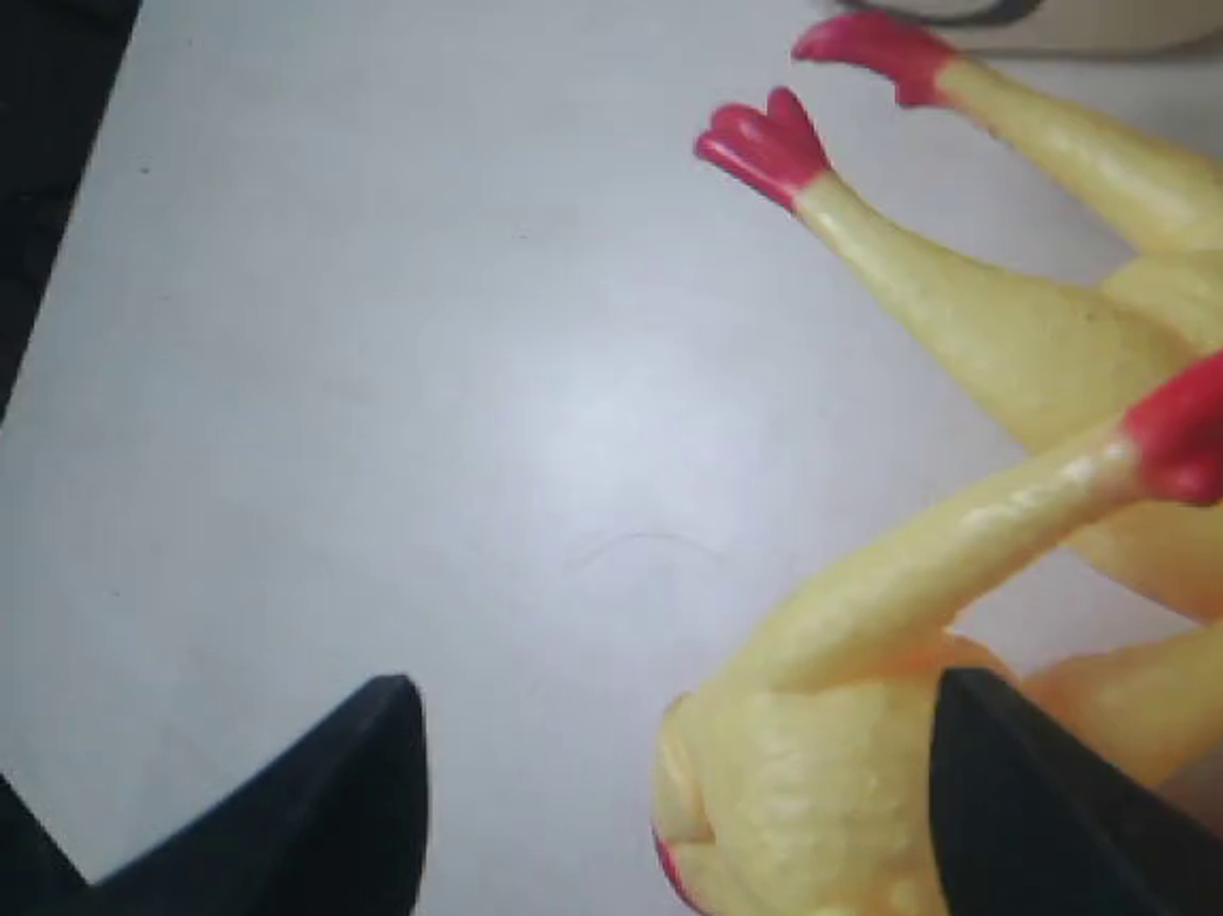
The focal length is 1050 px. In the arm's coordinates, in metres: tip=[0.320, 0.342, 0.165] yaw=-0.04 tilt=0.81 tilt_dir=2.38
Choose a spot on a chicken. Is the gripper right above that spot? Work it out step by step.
Chicken: pixel (793, 761)
Going straight down, the gripper lands at: (1122, 685)
Error right in the picture ≈ -0.032 m
Error up in the picture ≈ -0.012 m
Picture right, in the arm's axes = (cos(yaw), sin(yaw)) = (cos(-0.04), sin(-0.04)) = (0.999, -0.040)
Picture up, in the arm's axes = (-sin(yaw), cos(yaw)) = (0.040, 0.999)
Move = error right × picture right + error up × picture up = -0.032 × (0.999, -0.040) + (-0.012) × (0.040, 0.999) = (-0.032, -0.011) m
Target = tip + move = (0.320, 0.342) + (-0.032, -0.011) = (0.288, 0.331) m
Length of the move = √((-0.032)² + (-0.011)²) = 0.034 m
Lined up (within 0.02 m)? 0.034 ≥ 0.02, so no
